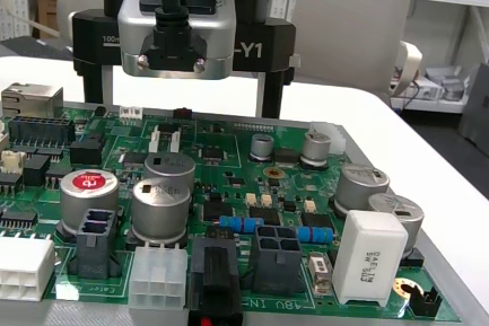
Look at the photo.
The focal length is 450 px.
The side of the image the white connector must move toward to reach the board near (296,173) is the right.
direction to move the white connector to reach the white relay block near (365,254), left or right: right
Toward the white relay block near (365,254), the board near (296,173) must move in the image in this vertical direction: down.
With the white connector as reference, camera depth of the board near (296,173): farther.
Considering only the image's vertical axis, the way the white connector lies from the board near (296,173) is down.
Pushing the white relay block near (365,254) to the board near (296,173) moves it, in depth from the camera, farther
